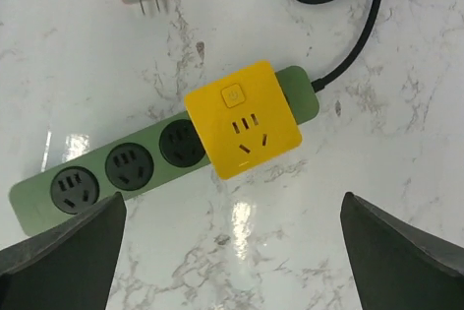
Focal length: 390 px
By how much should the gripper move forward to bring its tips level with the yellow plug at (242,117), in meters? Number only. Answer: 0.089
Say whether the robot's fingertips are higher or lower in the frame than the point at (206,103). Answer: Lower.
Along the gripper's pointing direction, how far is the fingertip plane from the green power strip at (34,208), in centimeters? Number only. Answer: 7.5
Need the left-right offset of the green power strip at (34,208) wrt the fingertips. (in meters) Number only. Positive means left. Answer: 0.151
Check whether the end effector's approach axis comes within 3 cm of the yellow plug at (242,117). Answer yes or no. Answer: No.
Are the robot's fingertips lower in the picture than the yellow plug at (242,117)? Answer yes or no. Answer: Yes.
